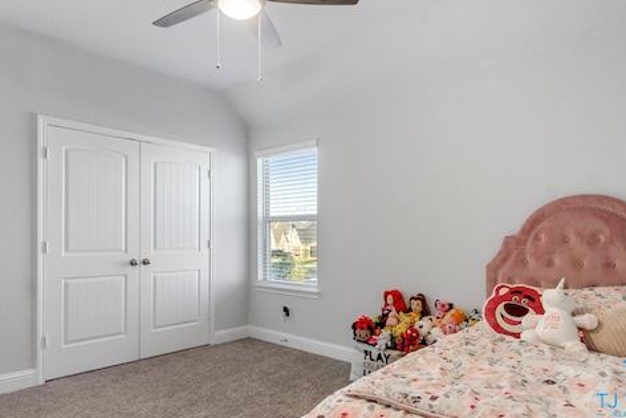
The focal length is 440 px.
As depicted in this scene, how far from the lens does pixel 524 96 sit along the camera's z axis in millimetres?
3135

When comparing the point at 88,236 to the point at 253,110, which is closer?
the point at 88,236

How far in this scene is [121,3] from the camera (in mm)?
2935

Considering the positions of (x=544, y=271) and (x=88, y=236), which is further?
(x=88, y=236)

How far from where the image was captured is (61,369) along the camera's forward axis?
3.53m

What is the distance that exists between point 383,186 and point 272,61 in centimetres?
152

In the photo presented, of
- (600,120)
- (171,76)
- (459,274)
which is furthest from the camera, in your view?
(171,76)

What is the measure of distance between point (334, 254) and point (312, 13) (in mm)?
2136

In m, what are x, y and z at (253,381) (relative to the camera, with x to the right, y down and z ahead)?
(-0.46, 1.33, 3.49)

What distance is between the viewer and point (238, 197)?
496 centimetres

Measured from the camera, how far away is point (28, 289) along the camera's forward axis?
337cm

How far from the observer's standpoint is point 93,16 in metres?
3.12

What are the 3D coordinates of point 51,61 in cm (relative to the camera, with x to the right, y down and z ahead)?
(-212, -119, 349)

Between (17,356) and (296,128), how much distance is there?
3.08 meters

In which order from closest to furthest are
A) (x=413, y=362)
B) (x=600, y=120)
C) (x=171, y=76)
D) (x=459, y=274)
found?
(x=413, y=362), (x=600, y=120), (x=459, y=274), (x=171, y=76)

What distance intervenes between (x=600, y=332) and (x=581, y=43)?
5.98 feet

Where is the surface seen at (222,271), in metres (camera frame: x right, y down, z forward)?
(-0.98, 0.66, 4.76)

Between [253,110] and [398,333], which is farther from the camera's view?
[253,110]

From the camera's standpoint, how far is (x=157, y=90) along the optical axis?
4207 mm

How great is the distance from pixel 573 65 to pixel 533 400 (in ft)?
7.58

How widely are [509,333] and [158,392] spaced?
2424 millimetres

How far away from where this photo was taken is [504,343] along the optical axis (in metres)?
2.35

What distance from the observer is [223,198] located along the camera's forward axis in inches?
189
